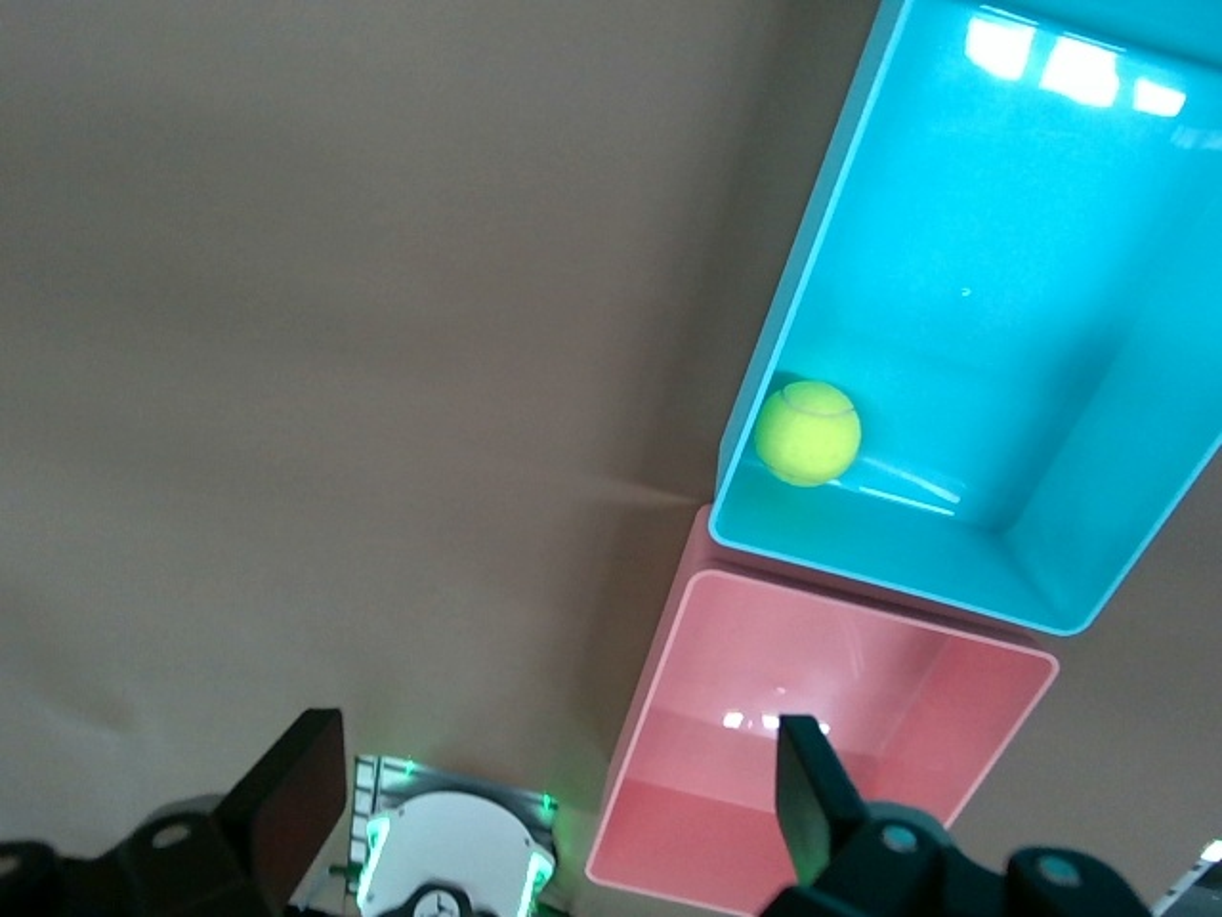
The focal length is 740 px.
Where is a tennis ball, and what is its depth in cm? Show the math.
Position in the image: (808, 428)
Edge pixels: (759, 457), (853, 410)
Size in pixels = sqrt((853 - 759)^2 + (457 - 410)^2) = 105 px
Physical size: about 6.4 cm
Distance = focal length * physical size / size in pixels = 740 * 6.4 / 105 = 45.1 cm
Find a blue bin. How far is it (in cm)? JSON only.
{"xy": [1003, 276], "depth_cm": 45.0}
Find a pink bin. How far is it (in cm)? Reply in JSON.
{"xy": [919, 702], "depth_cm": 58.9}
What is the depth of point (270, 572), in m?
0.595
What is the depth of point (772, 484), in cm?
50.5
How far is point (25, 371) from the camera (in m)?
0.530
